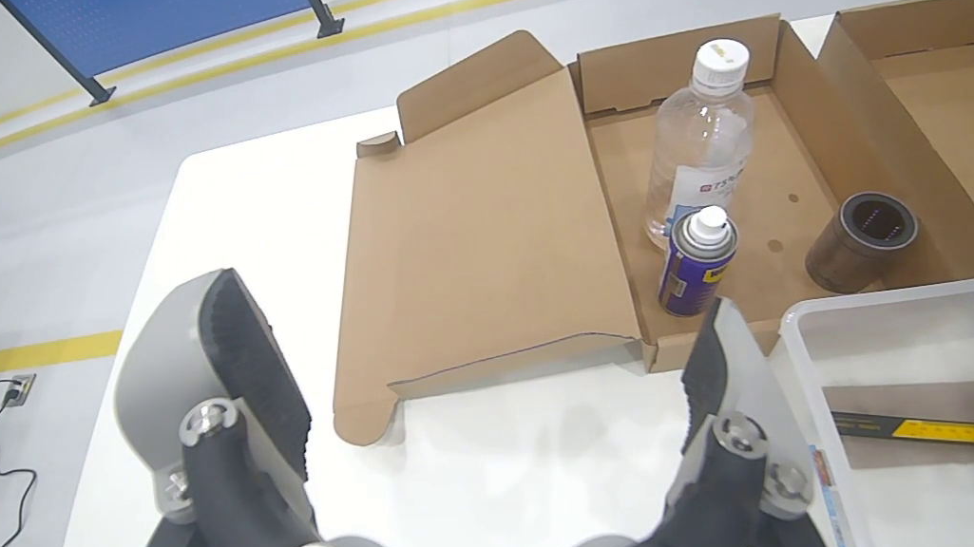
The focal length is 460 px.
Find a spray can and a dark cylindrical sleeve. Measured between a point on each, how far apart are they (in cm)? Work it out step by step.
Spray can: pixel (697, 268), depth: about 31.6 cm
Dark cylindrical sleeve: pixel (859, 245), depth: about 31.1 cm
Difference across the image: about 11.8 cm
Depth difference = 31.6 - 31.1 = 0.5 cm
Distance = sqrt(difference across the image^2 + depth difference^2) = sqrt(11.8^2 + 0.5^2) = 11.8 cm
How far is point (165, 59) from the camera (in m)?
2.492
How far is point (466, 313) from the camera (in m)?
0.390
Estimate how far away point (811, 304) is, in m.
0.269
